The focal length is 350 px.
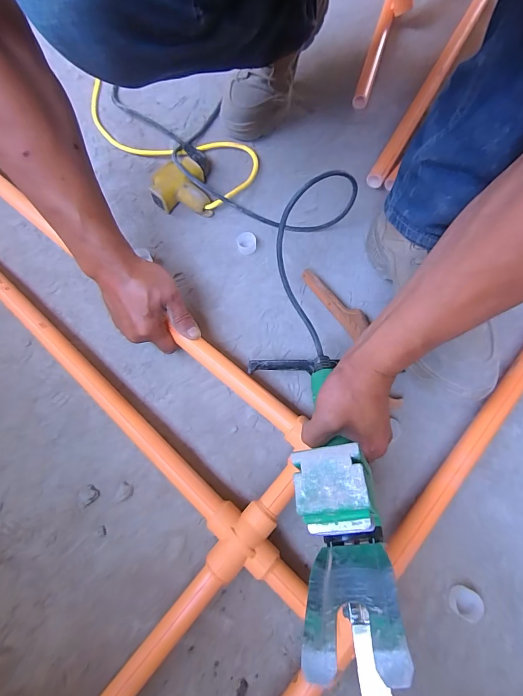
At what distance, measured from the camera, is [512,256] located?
22.8 centimetres

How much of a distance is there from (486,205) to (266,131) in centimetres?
44.8

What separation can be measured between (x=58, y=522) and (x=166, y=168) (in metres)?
0.503

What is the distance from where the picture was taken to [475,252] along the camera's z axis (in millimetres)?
249

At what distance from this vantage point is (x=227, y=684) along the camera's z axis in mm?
354

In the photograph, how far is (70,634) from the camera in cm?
37.1

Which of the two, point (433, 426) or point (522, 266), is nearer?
point (522, 266)

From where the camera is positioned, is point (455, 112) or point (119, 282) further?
point (119, 282)

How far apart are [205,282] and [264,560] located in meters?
0.356

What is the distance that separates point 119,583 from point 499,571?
40.9cm

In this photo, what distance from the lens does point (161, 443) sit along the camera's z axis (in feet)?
1.317

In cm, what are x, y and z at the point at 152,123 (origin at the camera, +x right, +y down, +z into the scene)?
(-19.0, -39.0, 61.1)

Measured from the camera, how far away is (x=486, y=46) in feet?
0.861

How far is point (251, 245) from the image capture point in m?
0.527

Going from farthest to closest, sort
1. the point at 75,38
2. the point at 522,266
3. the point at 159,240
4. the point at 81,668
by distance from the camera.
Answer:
the point at 159,240 → the point at 81,668 → the point at 75,38 → the point at 522,266

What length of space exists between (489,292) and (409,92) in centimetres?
55.9

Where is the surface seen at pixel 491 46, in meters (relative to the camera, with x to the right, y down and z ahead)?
(0.170, -0.222, 0.260)

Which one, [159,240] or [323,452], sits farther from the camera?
[159,240]

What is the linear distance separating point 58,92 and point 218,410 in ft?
1.238

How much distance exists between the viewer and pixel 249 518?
0.359 meters

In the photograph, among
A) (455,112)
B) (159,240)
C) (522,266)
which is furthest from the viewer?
(159,240)

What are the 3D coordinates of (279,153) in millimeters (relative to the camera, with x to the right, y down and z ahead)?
(30, -329, 596)

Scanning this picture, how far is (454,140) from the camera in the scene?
301mm
